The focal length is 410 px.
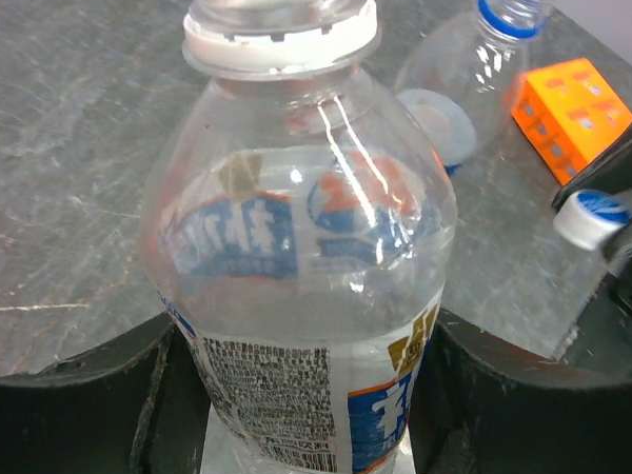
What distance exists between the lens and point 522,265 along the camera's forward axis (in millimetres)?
392

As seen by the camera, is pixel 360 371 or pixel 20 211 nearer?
pixel 360 371

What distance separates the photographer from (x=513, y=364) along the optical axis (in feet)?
0.263

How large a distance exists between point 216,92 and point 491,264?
0.362m

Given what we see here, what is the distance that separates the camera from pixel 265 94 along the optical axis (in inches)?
2.89

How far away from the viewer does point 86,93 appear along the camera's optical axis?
1.229 ft

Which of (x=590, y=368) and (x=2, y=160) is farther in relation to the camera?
(x=590, y=368)

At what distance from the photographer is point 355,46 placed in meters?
0.069

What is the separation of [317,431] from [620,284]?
16.80 inches

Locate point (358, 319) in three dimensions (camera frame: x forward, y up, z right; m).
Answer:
(0.075, -0.015, 0.008)

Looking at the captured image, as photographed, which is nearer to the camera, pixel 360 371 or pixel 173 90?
pixel 360 371

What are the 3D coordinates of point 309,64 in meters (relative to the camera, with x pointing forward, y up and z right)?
(0.068, 0.028, -0.001)

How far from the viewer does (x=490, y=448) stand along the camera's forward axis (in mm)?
73

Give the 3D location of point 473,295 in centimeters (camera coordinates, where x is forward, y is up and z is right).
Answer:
(36.8, -5.2, 14.1)

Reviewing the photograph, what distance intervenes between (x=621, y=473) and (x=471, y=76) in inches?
7.32

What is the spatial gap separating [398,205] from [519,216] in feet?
1.275

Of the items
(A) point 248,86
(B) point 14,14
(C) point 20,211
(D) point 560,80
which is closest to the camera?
(A) point 248,86

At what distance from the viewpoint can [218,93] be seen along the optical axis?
0.078 meters

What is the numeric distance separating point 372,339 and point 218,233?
0.034 metres

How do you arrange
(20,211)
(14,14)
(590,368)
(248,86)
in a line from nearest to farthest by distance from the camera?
(248,86) < (20,211) < (590,368) < (14,14)

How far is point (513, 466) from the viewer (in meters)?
0.066

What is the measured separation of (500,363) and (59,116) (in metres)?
0.404

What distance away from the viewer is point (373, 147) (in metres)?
0.078
